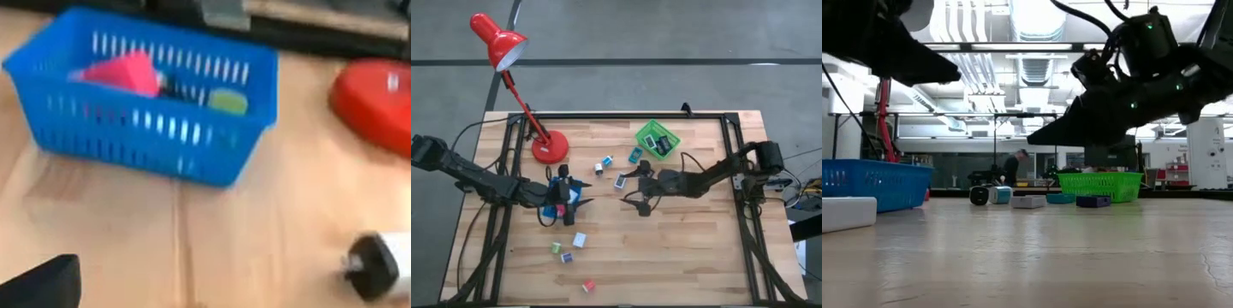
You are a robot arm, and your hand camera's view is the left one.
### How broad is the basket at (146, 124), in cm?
15

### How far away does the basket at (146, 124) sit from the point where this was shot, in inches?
10

